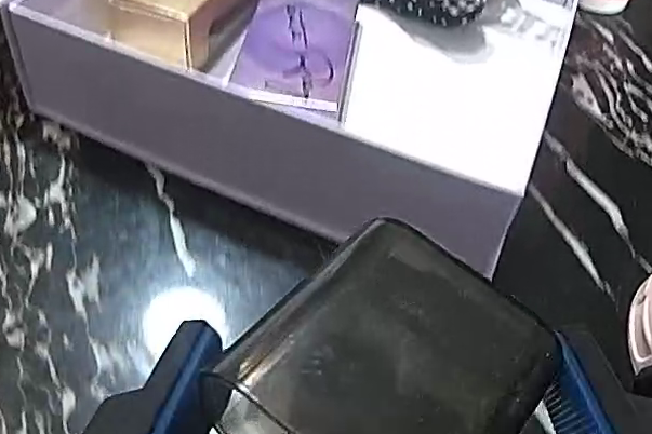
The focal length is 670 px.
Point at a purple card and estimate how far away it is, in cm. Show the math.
Location: (298, 54)
Edges: (245, 32), (352, 63)
Apparent size = √((352 − 245)² + (63 − 32)²) = 111 px
True size ≈ 5.4 cm
Depth = focal length × true size ÷ apparent size = 670 × 5.4 ÷ 111 = 32.6 cm
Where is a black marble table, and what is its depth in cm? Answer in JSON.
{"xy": [34, 295], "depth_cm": 22.3}
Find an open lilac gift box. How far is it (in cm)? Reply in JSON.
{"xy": [292, 145], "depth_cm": 23.3}
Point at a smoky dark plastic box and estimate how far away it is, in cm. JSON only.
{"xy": [380, 431], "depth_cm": 8.6}
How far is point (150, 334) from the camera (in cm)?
22.1
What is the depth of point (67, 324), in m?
0.218
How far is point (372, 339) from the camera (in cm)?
9.7
